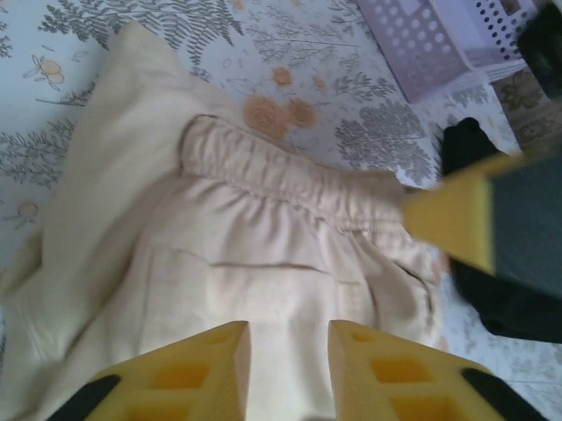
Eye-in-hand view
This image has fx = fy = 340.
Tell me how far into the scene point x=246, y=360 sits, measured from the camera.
Roughly 8.8 cm from the viewpoint.
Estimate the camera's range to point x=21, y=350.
About 16.6 cm.
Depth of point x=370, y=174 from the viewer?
The depth is 24.8 cm.
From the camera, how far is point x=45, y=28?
About 21.9 cm.
